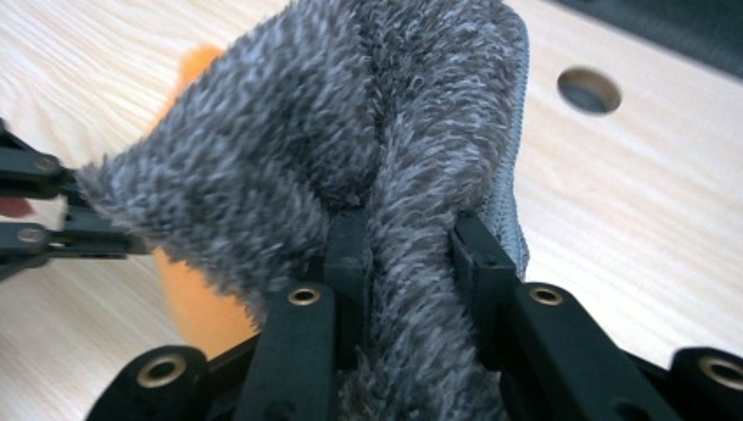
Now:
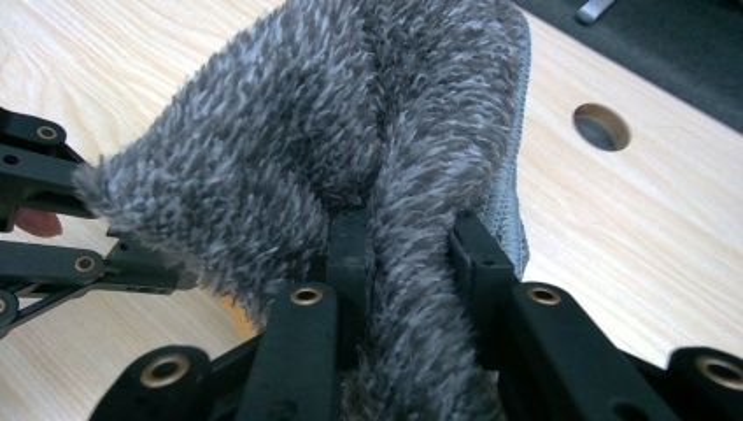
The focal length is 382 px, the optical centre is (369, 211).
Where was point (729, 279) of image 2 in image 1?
[739, 238]
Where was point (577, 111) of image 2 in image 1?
[562, 76]
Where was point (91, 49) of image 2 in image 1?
[63, 63]
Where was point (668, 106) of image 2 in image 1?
[661, 62]
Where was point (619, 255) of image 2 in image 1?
[614, 221]
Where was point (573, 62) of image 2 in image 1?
[555, 28]
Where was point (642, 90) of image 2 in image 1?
[631, 49]
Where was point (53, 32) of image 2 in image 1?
[25, 50]
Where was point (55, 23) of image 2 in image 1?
[27, 41]
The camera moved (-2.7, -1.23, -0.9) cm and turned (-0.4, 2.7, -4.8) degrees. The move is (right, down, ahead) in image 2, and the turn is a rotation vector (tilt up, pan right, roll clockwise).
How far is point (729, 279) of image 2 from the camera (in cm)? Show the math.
In image 1: (739, 238)
Lens distortion: small
With the camera's turn undone = (739, 238) rotated by (0.4, -2.7, 4.8) degrees = (702, 263)
Shift in x = 702 - 729 = -27 px
Pixels from centre = 702 - 369 = 333 px
Depth = (focal length × move right - pixels from centre × move ahead) / shift = (382 × (-2.7) - 333 × (-0.9)) / (-27) = (-1031.4 - (-299.7)) / (-27) = -731.7 / (-27) = 27.1 cm
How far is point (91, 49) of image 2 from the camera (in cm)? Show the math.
In image 1: (63, 63)
Lens distortion: small
With the camera's turn undone = (63, 63) rotated by (0.4, -2.7, 4.8) degrees = (46, 27)
Shift in x = 46 - 91 = -45 px
Pixels from centre = 46 - 369 = -323 px
Depth = (focal length × move right - pixels from centre × move ahead) / shift = (382 × (-2.7) - (-323) × (-0.9)) / (-45) = (-1031.4 - 290.7) / (-45) = -1322.1 / (-45) = 29.4 cm
